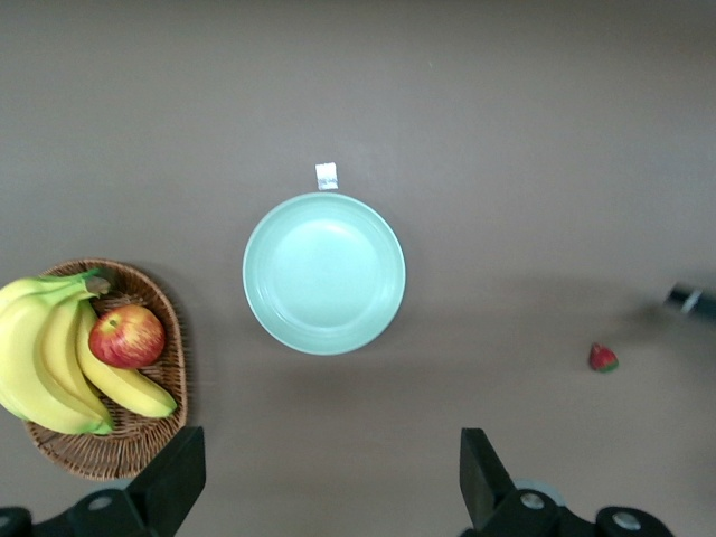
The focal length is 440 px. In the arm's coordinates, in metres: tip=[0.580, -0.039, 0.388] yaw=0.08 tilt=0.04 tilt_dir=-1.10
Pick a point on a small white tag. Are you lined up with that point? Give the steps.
Small white tag: at (328, 175)
Spot straight below the gripper: (349, 285)
Offset right in the image: about -0.023 m
Offset up in the image: about 0.136 m
Image right, in the arm's axes = (cos(yaw), sin(yaw)) = (cos(0.08), sin(0.08)) = (0.997, 0.080)
Image up, in the arm's axes = (-sin(yaw), cos(yaw)) = (-0.080, 0.997)
Move = offset right * image right + offset up * image up = -0.023 * (0.997, 0.080) + 0.136 * (-0.080, 0.997) = (-0.034, 0.134) m
Goal = tip + move = (0.580, -0.039) + (-0.034, 0.134) = (0.546, 0.095) m
Length of the move = sqrt((-0.034)^2 + 0.134^2) = 0.138 m
Lined up (within 0.02 m)? 0.138 >= 0.02, so no
